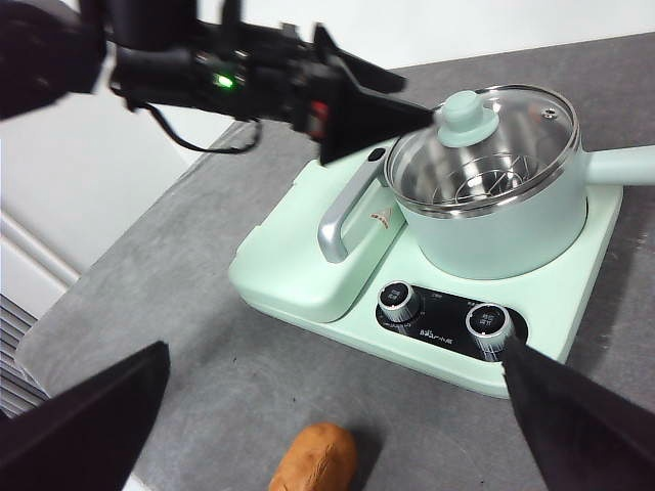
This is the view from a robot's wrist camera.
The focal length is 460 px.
Question: If the aim is to nudge the lid near <501, 142> so it ends up further from the orange-brown potato near <319, 462>, should the gripper contact the lid near <501, 142> on its right or left side from the camera's perspective?
A. left
B. right
Answer: A. left

Question: With image rows numbered from the top starting at zero, is the row number of the orange-brown potato near <319, 462> larger than that of the lid near <501, 142>?
A. no
B. yes
Answer: B. yes

Question: Splitting the image with a vertical line between the orange-brown potato near <319, 462> and the lid near <501, 142>, is the lid near <501, 142> in the left or right part?
A. left
B. right
Answer: B. right

